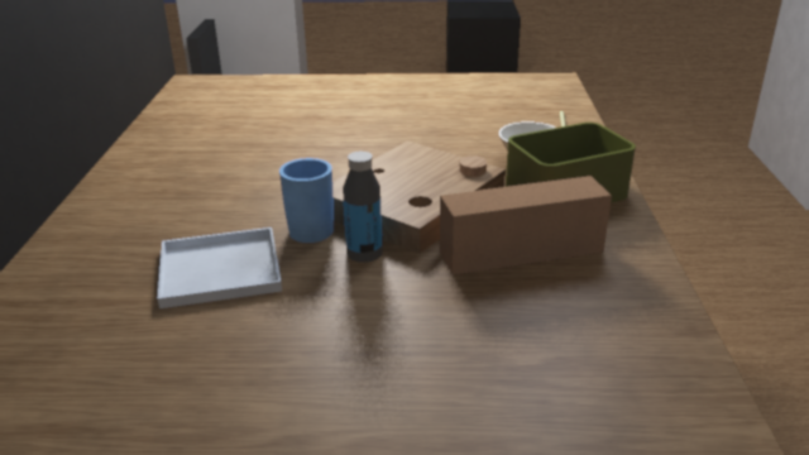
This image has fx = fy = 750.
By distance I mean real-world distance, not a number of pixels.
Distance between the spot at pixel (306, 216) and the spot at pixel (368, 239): 96 millimeters
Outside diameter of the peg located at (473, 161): 40 millimeters
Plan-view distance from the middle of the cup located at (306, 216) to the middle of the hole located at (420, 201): 153 millimeters
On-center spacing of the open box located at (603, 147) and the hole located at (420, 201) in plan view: 244 millimeters
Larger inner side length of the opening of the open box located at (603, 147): 151 millimeters
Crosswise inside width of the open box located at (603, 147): 106 millimeters
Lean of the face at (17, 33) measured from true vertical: 0°
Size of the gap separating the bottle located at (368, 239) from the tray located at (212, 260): 91 millimeters
